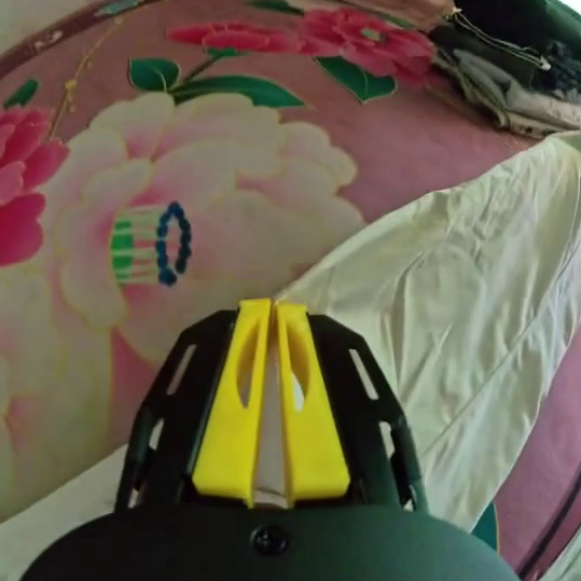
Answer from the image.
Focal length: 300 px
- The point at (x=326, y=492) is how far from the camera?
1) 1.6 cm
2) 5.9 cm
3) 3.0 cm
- 2
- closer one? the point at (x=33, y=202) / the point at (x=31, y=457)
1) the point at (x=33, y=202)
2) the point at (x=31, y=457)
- 2
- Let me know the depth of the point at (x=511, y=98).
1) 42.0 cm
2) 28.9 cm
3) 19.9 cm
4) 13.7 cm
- 1
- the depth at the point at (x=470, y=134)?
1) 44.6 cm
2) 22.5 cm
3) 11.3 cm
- 1
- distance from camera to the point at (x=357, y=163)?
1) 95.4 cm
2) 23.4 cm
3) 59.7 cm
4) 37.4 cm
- 4
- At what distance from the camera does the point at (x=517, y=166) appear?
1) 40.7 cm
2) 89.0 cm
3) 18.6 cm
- 1
